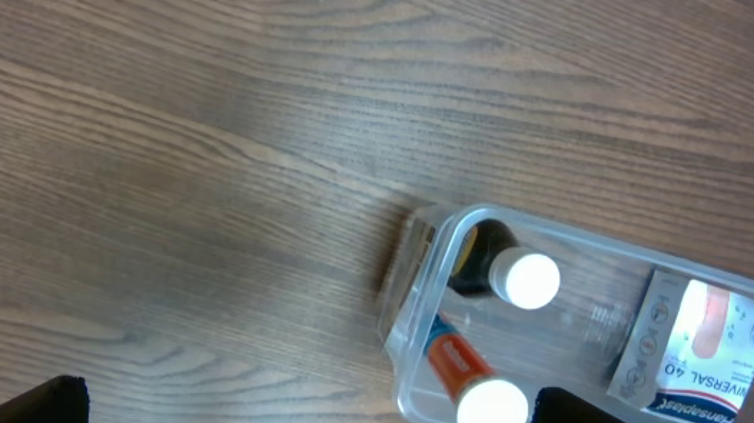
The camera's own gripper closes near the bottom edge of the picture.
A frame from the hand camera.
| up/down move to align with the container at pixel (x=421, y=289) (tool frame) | Down 0.07 metres. |
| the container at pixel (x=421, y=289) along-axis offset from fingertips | 0.16 metres. |
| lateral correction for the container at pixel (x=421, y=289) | Right. |
